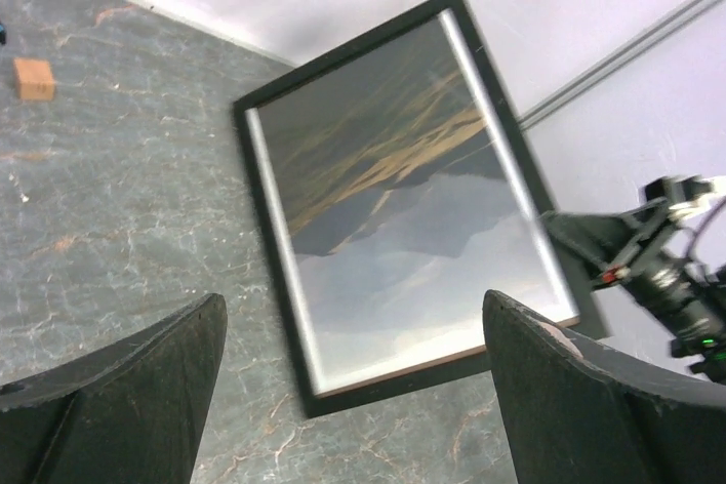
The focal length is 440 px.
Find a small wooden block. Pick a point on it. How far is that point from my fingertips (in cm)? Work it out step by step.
Where the fingertips would meet: pixel (352, 303), depth ≈ 14.9 cm
Small wooden block: pixel (36, 84), depth ≈ 45.4 cm
Ahead = object depth − fingertip depth = 45.4 − 14.9 = 30.5 cm
Right of the fingertips ≈ -33.2 cm
Down from the fingertips ≈ -18.8 cm
Total distance = √(ahead² + right² + down²) = √(30.5² + (-33.2)² + (-18.8)²) = 48.8 cm
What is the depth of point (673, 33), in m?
0.811
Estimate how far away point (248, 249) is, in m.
0.559
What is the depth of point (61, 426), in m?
0.066
